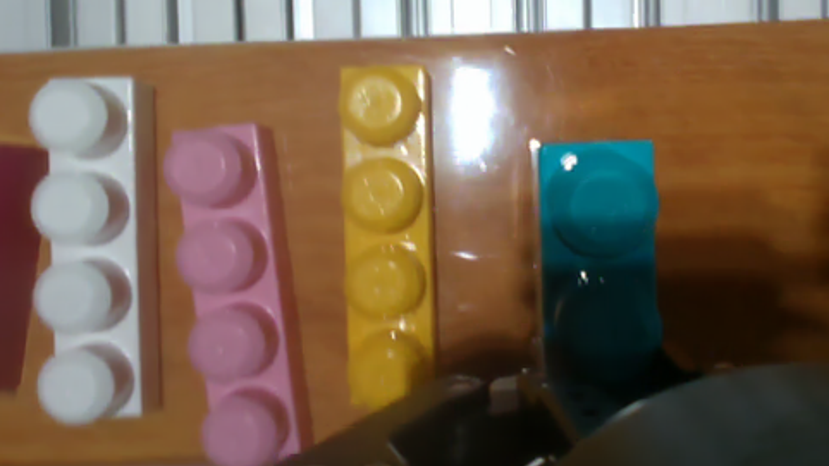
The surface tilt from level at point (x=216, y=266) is 2°.
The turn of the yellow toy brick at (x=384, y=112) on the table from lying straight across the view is 89°.
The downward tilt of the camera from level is 83°.
